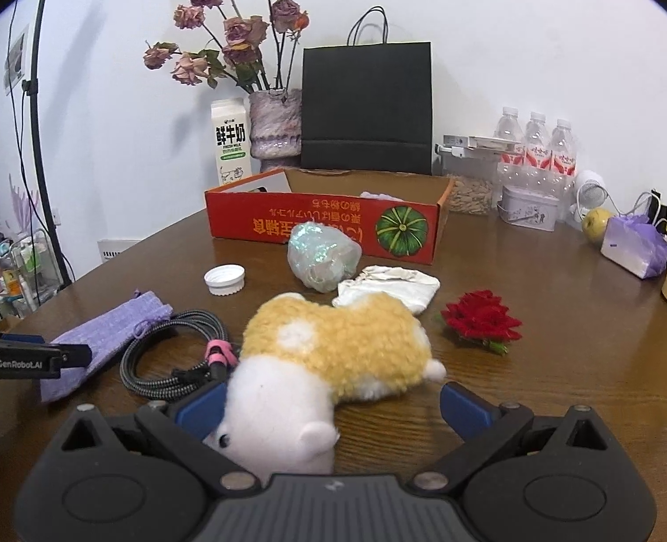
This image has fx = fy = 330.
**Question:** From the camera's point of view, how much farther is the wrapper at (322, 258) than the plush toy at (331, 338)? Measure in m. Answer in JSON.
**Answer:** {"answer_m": 0.143}

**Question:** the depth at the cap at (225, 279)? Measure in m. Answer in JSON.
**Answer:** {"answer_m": 0.304}

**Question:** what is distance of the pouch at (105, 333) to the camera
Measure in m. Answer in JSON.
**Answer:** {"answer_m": 0.228}

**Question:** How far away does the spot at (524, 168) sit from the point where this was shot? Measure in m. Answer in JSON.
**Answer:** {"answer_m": 0.549}

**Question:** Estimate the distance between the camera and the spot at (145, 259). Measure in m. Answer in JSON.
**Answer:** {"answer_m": 0.416}

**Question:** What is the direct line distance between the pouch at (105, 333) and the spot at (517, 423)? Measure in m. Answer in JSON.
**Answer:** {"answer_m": 0.291}

